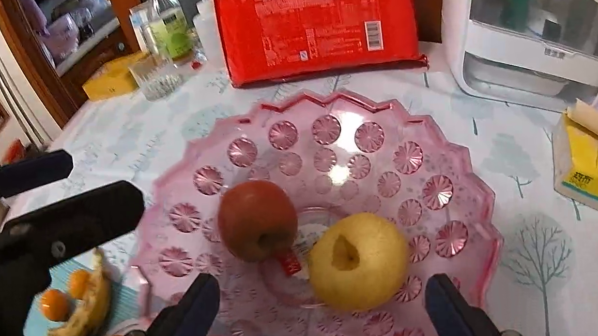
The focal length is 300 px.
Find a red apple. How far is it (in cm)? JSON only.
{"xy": [257, 214], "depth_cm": 21.6}
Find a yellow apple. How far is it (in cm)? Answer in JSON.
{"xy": [357, 265], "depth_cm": 18.2}
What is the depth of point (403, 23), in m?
0.356
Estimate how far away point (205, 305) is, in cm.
9.8
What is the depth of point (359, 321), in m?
0.203
